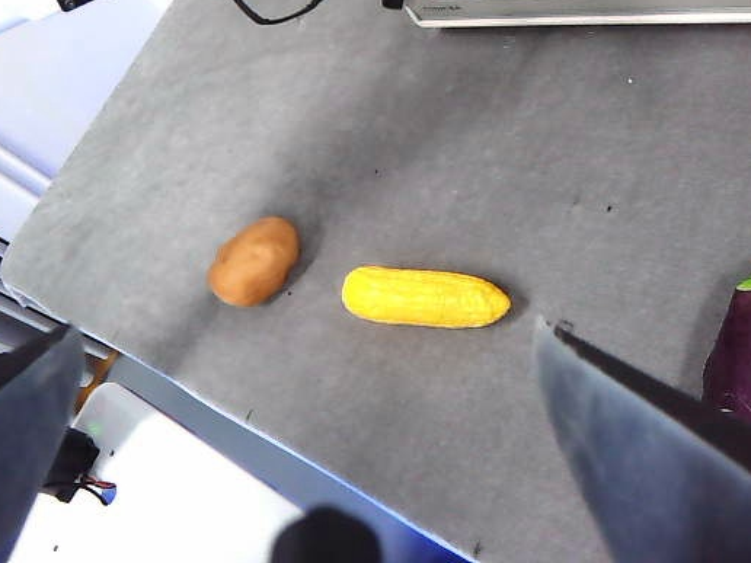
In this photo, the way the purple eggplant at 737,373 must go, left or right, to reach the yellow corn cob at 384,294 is left.
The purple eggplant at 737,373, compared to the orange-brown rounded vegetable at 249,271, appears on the right side in the image.
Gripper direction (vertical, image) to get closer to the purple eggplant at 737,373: down.
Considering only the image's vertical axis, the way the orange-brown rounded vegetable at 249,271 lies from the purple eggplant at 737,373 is up.
